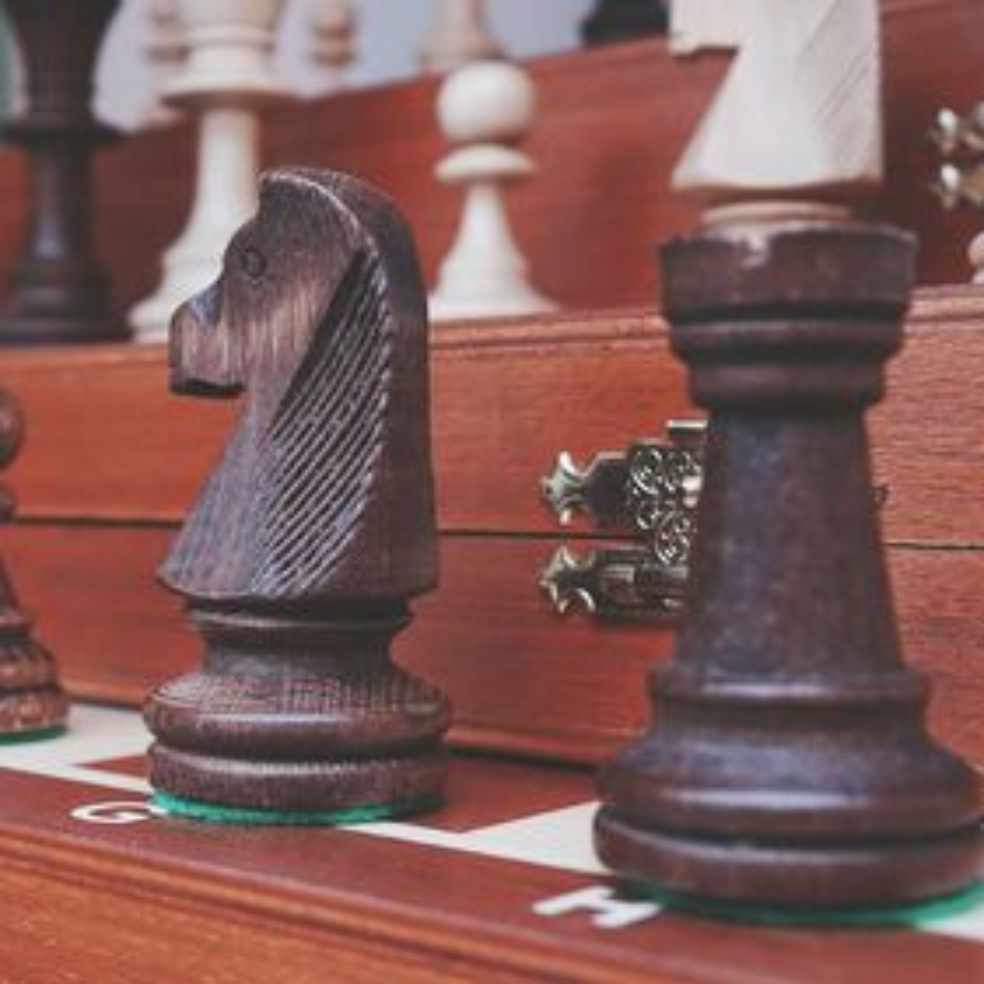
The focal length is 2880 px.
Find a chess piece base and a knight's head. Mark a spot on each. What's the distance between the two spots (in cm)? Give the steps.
Chess piece base: pixel (299, 719), depth: about 28.7 cm
Knight's head: pixel (288, 278), depth: about 29.1 cm
Gap across the image: about 4.4 cm
Depth gap = 29.1 - 28.7 = 0.4 cm
Straight-line distance = sqrt(gap across the image^2 + depth gap^2) = sqrt(4.4^2 + 0.4^2) = 4.4 cm
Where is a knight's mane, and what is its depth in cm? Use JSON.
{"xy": [323, 442], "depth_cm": 29.1}
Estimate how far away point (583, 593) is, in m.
0.323
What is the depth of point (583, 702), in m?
0.327
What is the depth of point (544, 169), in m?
0.400
